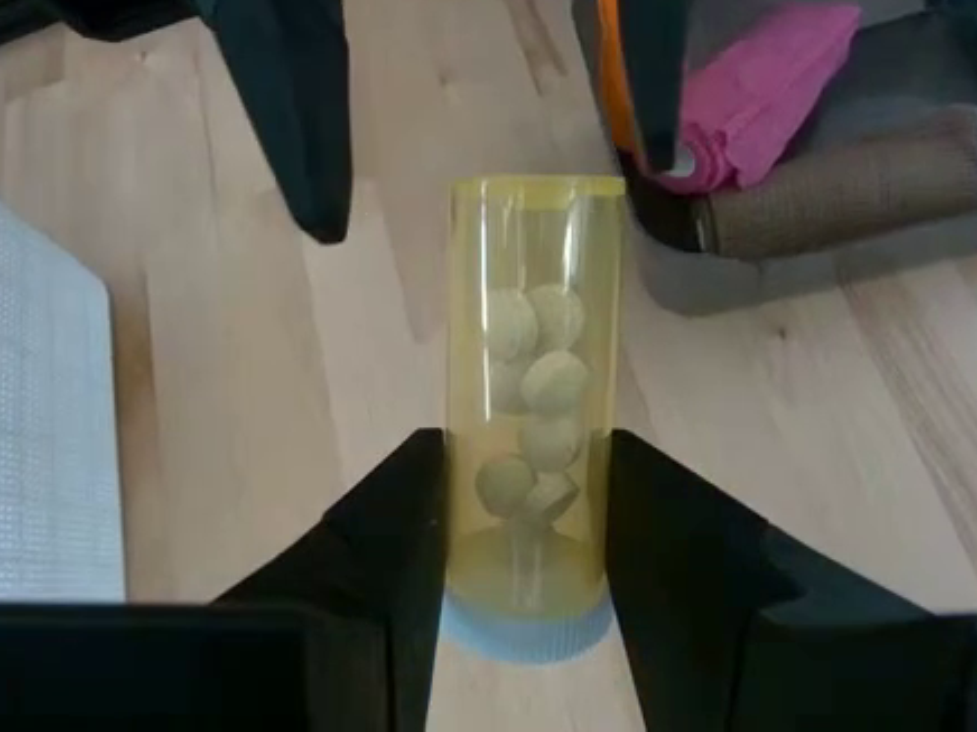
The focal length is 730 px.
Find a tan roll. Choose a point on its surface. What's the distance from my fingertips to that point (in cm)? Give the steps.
Where the fingertips would meet: pixel (510, 463), depth ≈ 11.0 cm
Tan roll: pixel (857, 191), depth ≈ 28.8 cm
Forward = object depth - fingertip depth = 28.8 - 11.0 = 17.8 cm
Right of the fingertips ≈ 15.5 cm
Down from the fingertips ≈ -7.7 cm
Straight-line distance = sqrt(forward^2 + right^2 + down^2) = sqrt(17.8^2 + 15.5^2 + (-7.7)^2) = 24.8 cm
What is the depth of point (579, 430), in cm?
10.0
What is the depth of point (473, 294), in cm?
10.2
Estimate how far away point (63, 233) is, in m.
0.456
